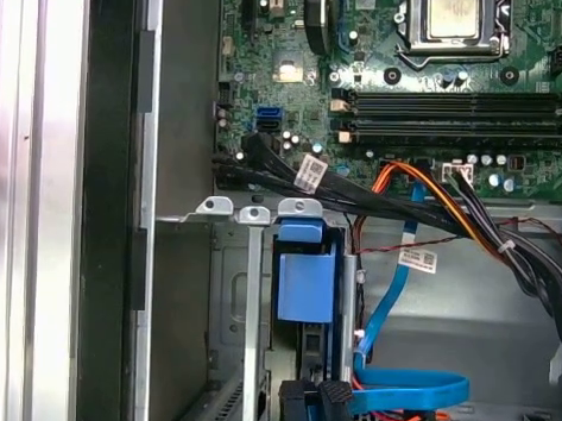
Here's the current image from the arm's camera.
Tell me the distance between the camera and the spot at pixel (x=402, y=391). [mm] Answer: 168
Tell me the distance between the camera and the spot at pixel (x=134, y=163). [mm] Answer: 183
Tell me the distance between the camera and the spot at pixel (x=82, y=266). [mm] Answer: 180
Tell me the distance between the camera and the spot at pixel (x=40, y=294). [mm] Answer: 376
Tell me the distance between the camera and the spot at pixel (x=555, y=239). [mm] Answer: 309
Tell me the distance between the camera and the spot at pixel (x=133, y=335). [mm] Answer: 183
